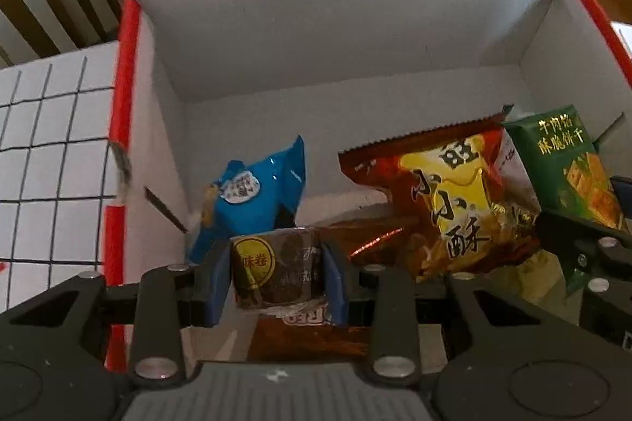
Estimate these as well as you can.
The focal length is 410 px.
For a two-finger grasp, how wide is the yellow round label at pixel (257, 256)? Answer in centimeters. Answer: 1
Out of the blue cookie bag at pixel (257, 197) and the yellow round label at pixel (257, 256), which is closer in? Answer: yellow round label
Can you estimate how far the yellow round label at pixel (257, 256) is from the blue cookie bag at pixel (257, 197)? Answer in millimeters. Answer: 63
